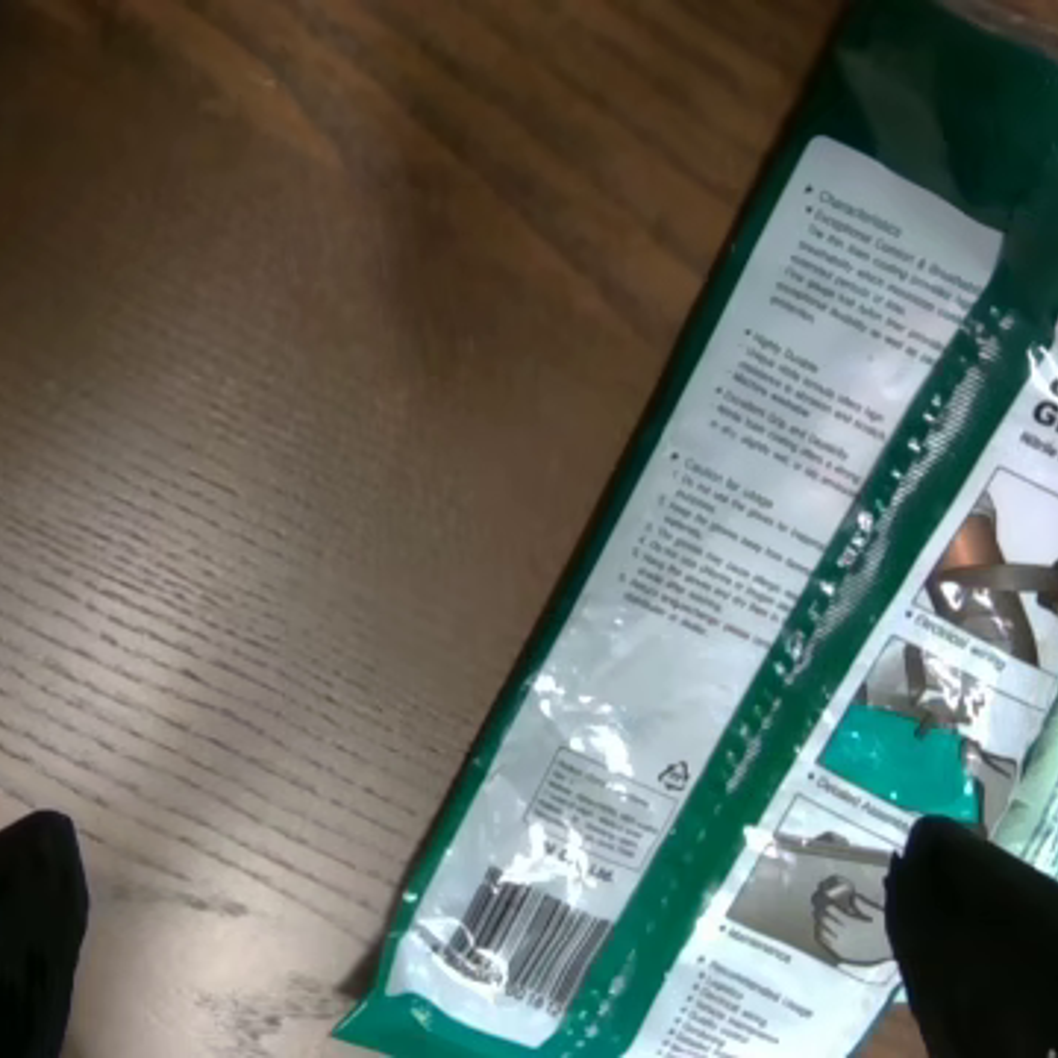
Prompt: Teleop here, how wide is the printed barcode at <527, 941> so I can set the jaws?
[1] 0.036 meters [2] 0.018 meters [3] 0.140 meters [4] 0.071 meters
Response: [1]

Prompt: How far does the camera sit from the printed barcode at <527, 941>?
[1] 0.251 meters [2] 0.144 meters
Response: [1]

